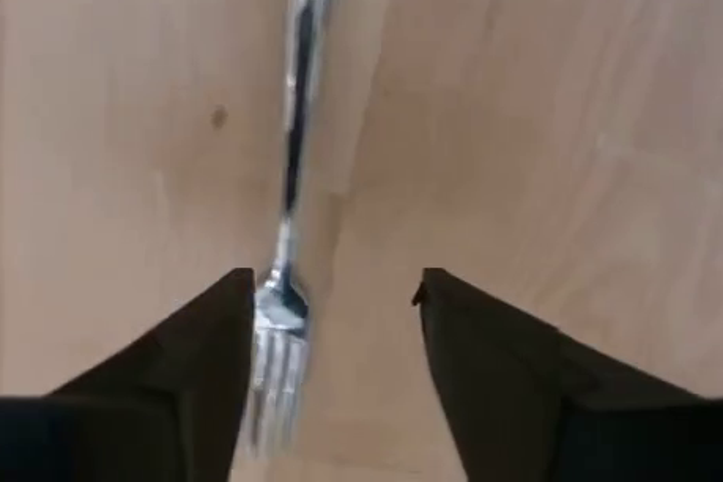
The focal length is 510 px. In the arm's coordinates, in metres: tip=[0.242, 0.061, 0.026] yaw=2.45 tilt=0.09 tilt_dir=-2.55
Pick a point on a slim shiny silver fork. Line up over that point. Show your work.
Slim shiny silver fork: pixel (290, 215)
Where the gripper would land: (331, 237)
Gap right in the picture: about -0.011 m
Gap up in the picture: about 0.007 m
Picture right, in the arm's axes = (cos(yaw), sin(yaw)) = (cos(2.45), sin(2.45)) = (-0.770, 0.638)
Picture up, in the arm's axes = (-sin(yaw), cos(yaw)) = (-0.638, -0.770)
Move = gap right * picture right + gap up * picture up = -0.011 * (-0.770, 0.638) + 0.007 * (-0.638, -0.770) = (0.004, -0.012) m
Goal = tip + move = (0.242, 0.061) + (0.004, -0.012) = (0.246, 0.049) m
Distance to move = sqrt(0.004^2 + (-0.012)^2) = 0.013 m
Lined up before moving (within 0.02 m)? 0.013 < 0.02, so yes
